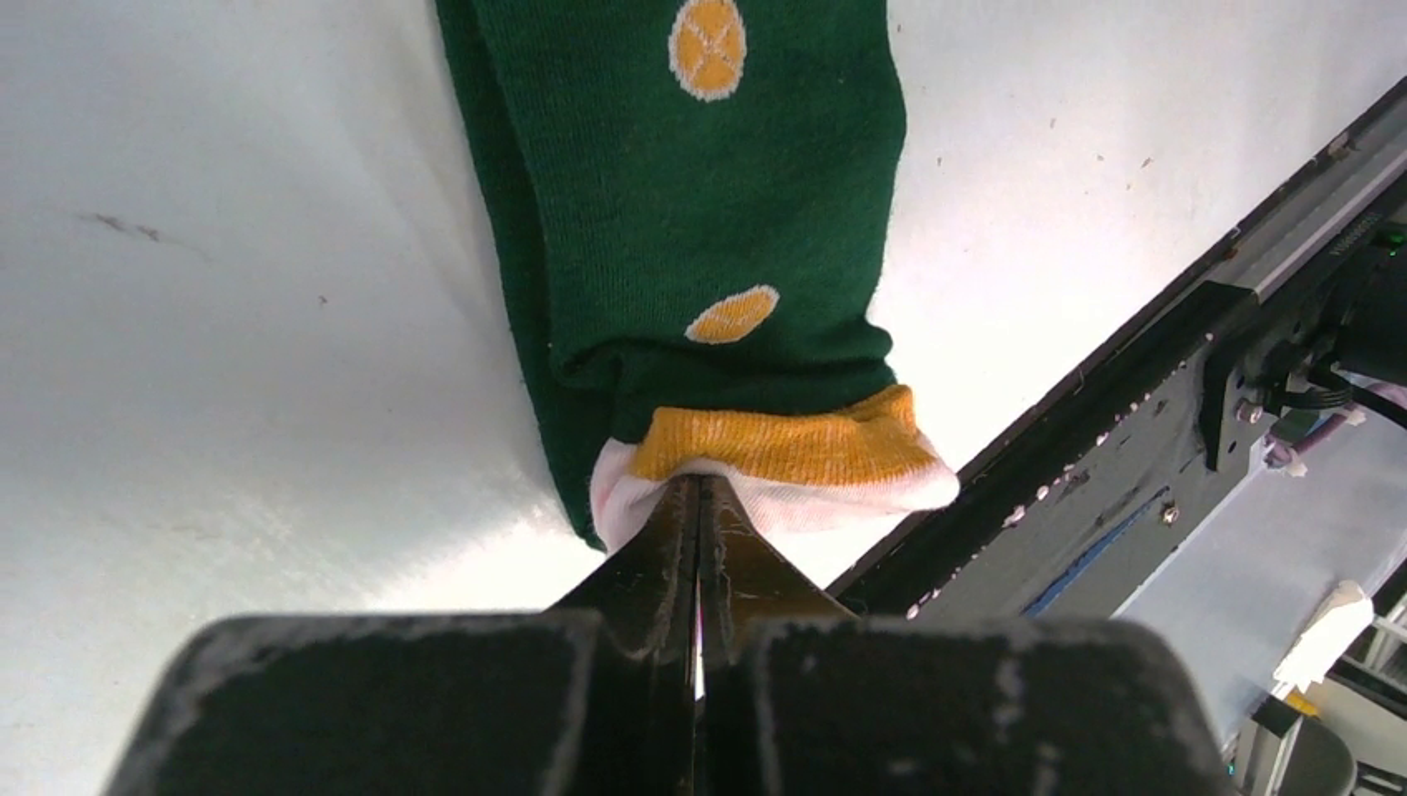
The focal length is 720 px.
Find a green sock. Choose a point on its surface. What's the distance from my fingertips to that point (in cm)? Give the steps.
Where the fingertips would meet: pixel (699, 486), depth ~ 14.9 cm
Green sock: pixel (686, 123), depth ~ 11.6 cm
Forward = object depth - fingertip depth = 11.6 - 14.9 = -3.3 cm
Right of the fingertips ~ -0.2 cm
Down from the fingertips ~ -6.3 cm
Distance = sqrt(forward**2 + right**2 + down**2) = sqrt((-3.3)**2 + (-0.2)**2 + (-6.3)**2) = 7.1 cm
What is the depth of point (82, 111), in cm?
8.9
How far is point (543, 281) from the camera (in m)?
0.12
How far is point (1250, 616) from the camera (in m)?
0.48
